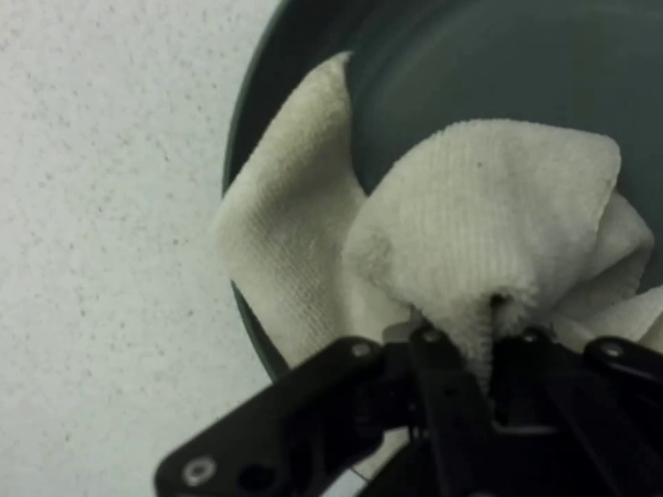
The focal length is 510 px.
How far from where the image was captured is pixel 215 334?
0.785 ft

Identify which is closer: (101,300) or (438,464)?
(438,464)

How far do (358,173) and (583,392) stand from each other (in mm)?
126

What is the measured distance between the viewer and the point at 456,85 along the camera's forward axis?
0.185 m

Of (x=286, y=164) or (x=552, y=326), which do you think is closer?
(x=552, y=326)

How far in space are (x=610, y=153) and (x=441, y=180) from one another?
0.063 meters

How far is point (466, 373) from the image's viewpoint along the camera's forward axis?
0.339 ft

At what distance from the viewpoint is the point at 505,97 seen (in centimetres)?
18.2

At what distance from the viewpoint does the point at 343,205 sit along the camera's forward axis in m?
0.196

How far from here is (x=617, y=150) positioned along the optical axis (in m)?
0.167

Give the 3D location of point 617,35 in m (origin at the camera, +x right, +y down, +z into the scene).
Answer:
(0.098, -0.073, 0.169)

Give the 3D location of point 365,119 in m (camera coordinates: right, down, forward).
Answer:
(0.013, -0.050, 0.195)

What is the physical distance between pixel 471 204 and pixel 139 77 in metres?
0.150

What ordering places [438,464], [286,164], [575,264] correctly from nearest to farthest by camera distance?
[438,464], [575,264], [286,164]

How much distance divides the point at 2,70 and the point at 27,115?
0.068 feet

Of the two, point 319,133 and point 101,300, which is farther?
point 101,300

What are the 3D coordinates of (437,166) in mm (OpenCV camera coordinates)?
(33, -26, 155)

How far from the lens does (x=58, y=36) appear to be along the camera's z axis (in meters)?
0.216

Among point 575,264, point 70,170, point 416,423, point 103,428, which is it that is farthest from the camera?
point 103,428

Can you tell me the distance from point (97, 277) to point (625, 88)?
23.5 cm

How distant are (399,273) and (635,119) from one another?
105 mm

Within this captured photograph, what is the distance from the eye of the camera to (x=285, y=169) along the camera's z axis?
7.21 inches

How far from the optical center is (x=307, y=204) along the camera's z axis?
190 millimetres
